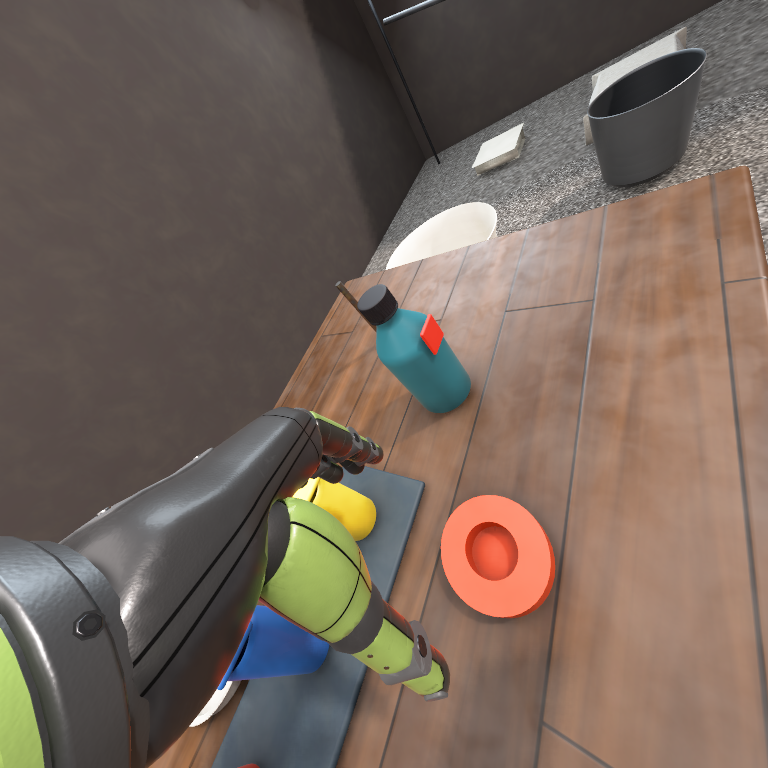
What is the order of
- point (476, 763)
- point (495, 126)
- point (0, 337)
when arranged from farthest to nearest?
1. point (495, 126)
2. point (0, 337)
3. point (476, 763)

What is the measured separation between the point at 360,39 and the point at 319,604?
3.787m

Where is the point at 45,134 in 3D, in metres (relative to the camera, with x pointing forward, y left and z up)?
(1.236, 1.355, 0.998)

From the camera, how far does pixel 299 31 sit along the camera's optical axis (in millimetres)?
2101

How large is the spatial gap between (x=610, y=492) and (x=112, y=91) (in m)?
2.283

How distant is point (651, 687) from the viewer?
0.187 m

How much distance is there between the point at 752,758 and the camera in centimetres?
15.8

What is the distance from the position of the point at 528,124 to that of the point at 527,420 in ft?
10.211

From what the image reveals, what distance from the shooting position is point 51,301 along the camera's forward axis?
125.7cm

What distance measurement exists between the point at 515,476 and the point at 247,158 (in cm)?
231.8

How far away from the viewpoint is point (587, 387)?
304mm

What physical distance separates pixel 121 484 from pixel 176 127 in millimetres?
1786

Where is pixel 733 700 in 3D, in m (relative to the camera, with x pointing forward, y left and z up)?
(0.170, -0.192, -0.174)

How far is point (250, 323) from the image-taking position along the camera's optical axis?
6.172ft

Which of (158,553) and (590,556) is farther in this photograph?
(590,556)

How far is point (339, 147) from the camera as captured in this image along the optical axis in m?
2.385

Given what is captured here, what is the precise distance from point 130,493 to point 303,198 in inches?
80.21

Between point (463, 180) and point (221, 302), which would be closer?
point (221, 302)

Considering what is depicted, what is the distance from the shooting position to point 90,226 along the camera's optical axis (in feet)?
4.395

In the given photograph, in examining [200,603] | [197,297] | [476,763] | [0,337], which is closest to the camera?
[200,603]

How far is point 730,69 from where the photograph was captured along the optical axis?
1.533 meters

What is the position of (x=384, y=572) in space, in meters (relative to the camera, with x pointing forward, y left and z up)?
(0.307, -0.001, -0.188)

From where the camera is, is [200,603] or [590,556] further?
[590,556]
